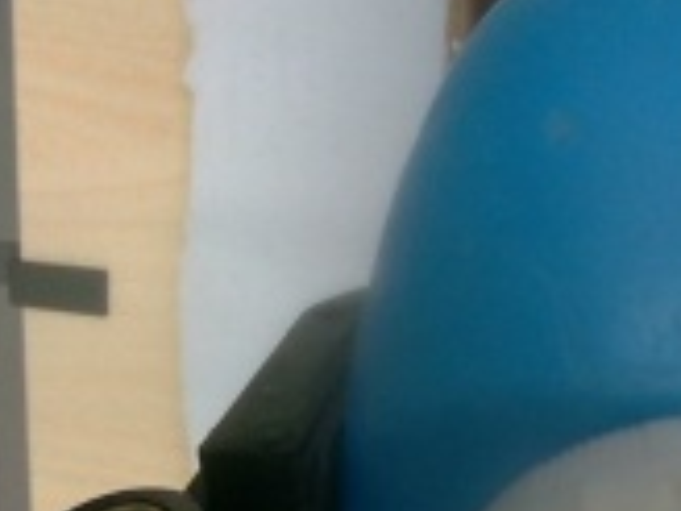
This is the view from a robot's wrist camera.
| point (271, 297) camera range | 39 centimeters |
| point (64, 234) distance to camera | 43 centimeters |
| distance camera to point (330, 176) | 38 centimeters |
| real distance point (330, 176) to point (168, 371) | 12 centimeters |
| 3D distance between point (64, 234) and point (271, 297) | 10 centimeters |
